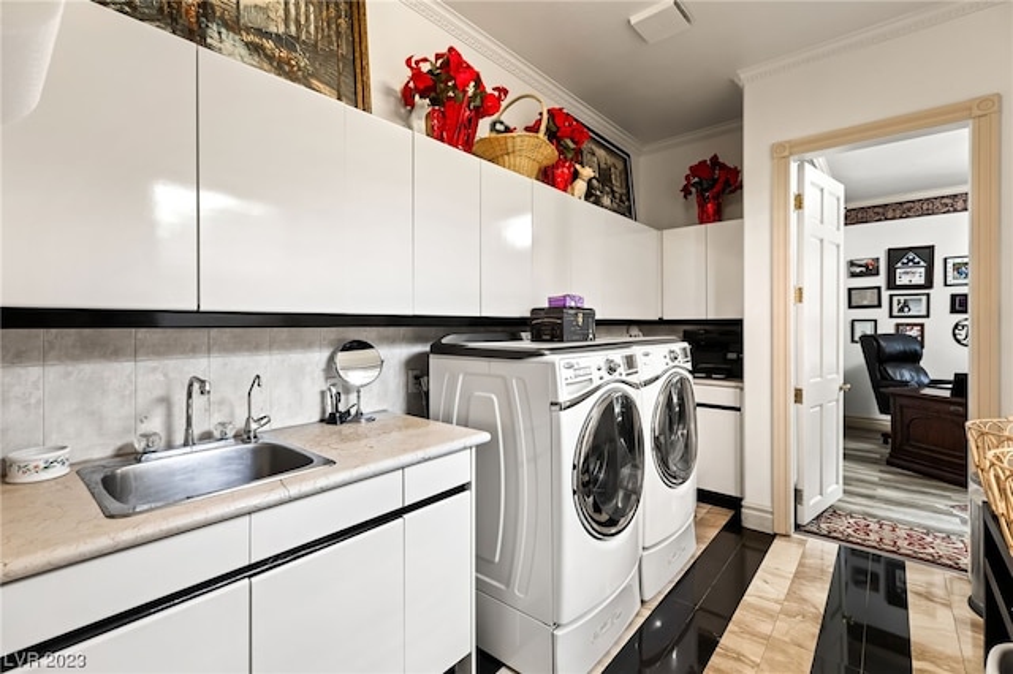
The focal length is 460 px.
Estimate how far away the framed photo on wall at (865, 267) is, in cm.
566.0
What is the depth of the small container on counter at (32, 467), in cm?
114.5
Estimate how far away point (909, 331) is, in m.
5.37
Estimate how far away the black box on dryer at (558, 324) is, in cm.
216.2
